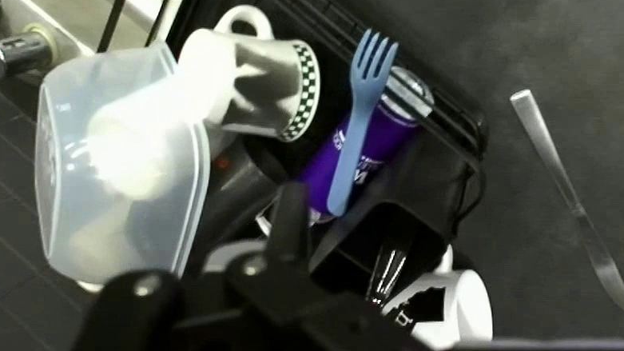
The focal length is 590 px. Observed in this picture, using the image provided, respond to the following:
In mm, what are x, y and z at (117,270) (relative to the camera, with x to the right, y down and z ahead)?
(-151, 74, 481)

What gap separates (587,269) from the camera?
502 millimetres

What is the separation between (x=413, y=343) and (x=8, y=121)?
0.789 m

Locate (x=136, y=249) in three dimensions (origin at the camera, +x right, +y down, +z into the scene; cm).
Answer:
(-13.3, 5.6, 46.7)

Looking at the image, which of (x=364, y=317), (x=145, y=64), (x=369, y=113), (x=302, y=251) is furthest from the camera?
(x=145, y=64)

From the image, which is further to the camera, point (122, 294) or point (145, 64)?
point (145, 64)

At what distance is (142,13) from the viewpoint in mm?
742

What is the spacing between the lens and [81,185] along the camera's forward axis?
0.422m

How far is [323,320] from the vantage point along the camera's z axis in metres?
0.092

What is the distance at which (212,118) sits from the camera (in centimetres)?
43.5

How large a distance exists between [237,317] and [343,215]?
35.1 cm

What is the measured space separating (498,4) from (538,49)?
47mm

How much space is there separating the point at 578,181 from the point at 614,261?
8.0cm

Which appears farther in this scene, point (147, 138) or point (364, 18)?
point (364, 18)

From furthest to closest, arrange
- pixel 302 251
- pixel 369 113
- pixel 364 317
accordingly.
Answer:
pixel 369 113
pixel 302 251
pixel 364 317

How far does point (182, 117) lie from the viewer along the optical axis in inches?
17.28

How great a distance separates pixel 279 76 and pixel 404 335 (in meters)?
0.372

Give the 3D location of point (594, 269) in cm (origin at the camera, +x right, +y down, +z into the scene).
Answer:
(24.8, 8.2, 49.9)

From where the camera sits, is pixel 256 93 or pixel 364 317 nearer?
pixel 364 317

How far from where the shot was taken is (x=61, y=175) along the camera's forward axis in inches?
16.34

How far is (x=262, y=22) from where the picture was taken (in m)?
0.483

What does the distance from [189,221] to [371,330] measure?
0.360m

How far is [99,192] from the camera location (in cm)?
42.8
